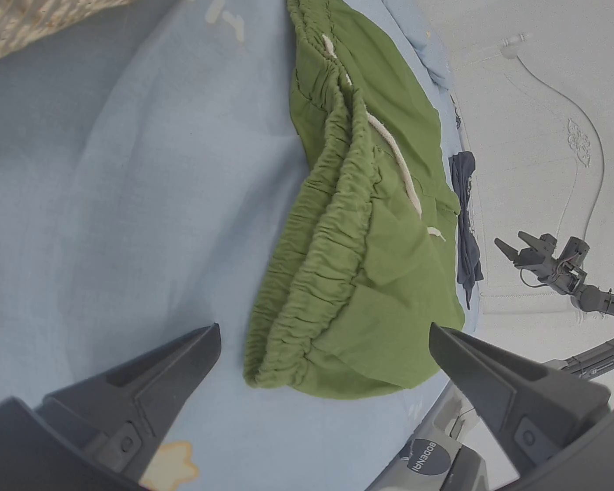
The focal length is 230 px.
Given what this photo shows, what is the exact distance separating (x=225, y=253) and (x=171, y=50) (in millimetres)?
105

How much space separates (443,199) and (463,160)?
1.483ft

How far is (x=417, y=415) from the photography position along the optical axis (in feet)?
0.870

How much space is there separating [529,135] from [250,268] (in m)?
1.223

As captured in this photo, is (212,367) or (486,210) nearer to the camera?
(212,367)

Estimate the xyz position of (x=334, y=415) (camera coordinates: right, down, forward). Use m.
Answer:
(0.018, 0.127, 0.148)

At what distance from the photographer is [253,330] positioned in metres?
0.111

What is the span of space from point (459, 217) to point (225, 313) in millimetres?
627

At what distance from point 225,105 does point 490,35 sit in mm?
1720

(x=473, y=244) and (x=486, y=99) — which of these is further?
(x=486, y=99)

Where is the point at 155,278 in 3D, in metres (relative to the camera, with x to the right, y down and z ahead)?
(-0.061, 0.014, 0.083)

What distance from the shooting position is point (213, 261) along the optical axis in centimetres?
10.1

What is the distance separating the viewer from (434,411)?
0.349m

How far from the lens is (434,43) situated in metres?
0.508

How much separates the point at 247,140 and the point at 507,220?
41.77 inches

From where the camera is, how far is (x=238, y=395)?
0.336ft

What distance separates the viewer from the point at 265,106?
122 millimetres

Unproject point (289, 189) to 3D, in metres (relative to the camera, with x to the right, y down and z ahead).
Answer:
(-0.011, -0.034, 0.135)

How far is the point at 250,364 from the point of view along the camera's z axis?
10.6cm

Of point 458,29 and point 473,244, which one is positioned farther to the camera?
point 458,29

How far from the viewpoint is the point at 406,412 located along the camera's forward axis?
24.0 cm

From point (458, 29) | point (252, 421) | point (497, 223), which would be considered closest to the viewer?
point (252, 421)

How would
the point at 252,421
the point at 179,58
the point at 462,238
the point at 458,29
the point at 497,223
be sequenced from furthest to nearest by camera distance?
the point at 458,29
the point at 497,223
the point at 462,238
the point at 252,421
the point at 179,58
